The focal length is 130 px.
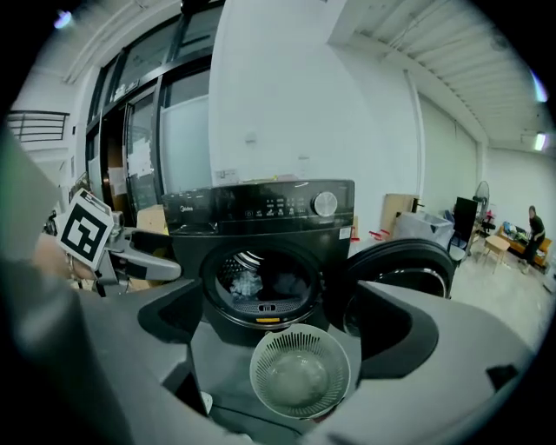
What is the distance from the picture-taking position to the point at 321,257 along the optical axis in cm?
39.1

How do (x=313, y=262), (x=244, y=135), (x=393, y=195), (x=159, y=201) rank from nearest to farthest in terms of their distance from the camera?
(x=313, y=262)
(x=244, y=135)
(x=393, y=195)
(x=159, y=201)

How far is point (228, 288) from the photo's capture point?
634 millimetres

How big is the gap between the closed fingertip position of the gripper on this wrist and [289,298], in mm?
545

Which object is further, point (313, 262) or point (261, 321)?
point (261, 321)

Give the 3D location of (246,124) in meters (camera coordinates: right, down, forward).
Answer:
(-0.267, -0.819, 0.958)

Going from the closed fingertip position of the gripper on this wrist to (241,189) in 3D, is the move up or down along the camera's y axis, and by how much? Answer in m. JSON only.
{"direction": "up", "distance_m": 0.133}

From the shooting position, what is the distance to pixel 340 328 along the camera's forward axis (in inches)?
15.16

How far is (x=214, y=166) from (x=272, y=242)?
3.437 ft

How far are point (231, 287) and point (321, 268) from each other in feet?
1.578

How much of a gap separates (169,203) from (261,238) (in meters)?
0.304

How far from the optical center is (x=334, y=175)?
110.2cm

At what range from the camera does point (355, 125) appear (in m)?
0.954

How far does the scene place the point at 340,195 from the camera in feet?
1.104

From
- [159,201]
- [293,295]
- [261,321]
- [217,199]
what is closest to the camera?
[217,199]

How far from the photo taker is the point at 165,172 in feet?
4.458

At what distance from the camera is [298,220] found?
34.5cm

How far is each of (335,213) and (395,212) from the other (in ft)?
4.822

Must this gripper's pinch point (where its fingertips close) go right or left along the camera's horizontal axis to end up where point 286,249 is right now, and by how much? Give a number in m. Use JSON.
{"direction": "right", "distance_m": 0.032}

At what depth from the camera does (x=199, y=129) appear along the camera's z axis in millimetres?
1212

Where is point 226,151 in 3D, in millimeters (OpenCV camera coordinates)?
(-448, -603, 1025)

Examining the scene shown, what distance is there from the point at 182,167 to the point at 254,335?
5.950 feet

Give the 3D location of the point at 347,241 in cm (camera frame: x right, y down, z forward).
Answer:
(21.7, 6.4, 38.1)

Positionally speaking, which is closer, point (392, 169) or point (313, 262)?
point (313, 262)

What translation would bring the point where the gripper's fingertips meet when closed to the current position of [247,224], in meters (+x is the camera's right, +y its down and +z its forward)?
(-0.074, -0.043, 0.236)

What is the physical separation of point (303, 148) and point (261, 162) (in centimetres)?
38.5

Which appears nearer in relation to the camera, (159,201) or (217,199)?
(217,199)
